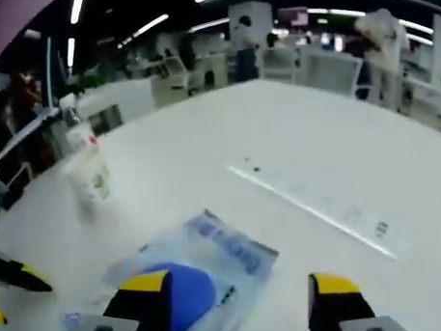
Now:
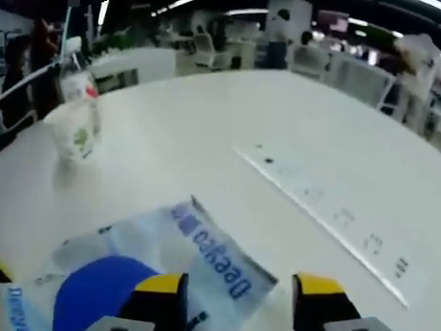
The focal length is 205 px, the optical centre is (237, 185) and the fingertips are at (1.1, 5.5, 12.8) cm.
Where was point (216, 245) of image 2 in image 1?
[230, 239]
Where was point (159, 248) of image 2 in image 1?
[188, 251]
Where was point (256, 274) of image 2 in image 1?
[263, 251]
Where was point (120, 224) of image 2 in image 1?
[153, 241]
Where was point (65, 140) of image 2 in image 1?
[85, 186]
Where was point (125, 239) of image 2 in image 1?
[160, 251]
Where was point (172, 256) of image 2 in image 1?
[199, 254]
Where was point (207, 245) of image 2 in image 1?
[224, 240]
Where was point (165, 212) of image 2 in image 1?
[187, 225]
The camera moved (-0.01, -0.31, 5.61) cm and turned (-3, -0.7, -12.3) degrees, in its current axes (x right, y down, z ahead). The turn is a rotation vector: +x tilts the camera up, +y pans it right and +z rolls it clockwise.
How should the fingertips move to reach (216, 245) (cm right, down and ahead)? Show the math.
Same point in image 1: (230, 239)
Lens distortion: small
With the camera's turn undone = (230, 239) rotated by (3, 0.7, 12.3) degrees = (222, 225)
Shift in y = 225 - 245 = -20 px
Pixels from centre = 225 - 185 = 40 px
Depth = (focal length * move down - pixels from centre * move ahead) / shift = (205 * (-0.31) - 40 * 5.61) / (-20) = (-63.55 - 224.4) / (-20) = -287.95 / (-20) = 14.4 cm
Right of the camera ≈ -1.5 cm
Down from the camera ≈ 4.4 cm
Offset = (right, down, depth) - fingertips = (-1.5, 4.4, 14.4) - (1.1, 5.5, 12.8) = (-2.6, -1.1, 1.6) cm
Is that point where the fingertips would close? no
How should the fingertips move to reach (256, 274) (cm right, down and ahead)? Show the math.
Same point in image 1: (263, 251)
Lens distortion: small
With the camera's turn undone = (263, 251) rotated by (3, 0.7, 12.3) degrees = (252, 244)
Shift in y = 244 - 274 = -30 px
Pixels from centre = 244 - 185 = 59 px
Depth = (focal length * move down - pixels from centre * move ahead) / shift = (205 * (-0.31) - 59 * 5.61) / (-30) = (-63.55 - 330.99) / (-30) = -394.54 / (-30) = 13.2 cm
Right of the camera ≈ 1.3 cm
Down from the camera ≈ 6.1 cm
Offset = (right, down, depth) - fingertips = (1.3, 6.1, 13.2) - (1.1, 5.5, 12.8) = (0.2, 0.6, 0.4) cm
Is that point where the fingertips would close? yes
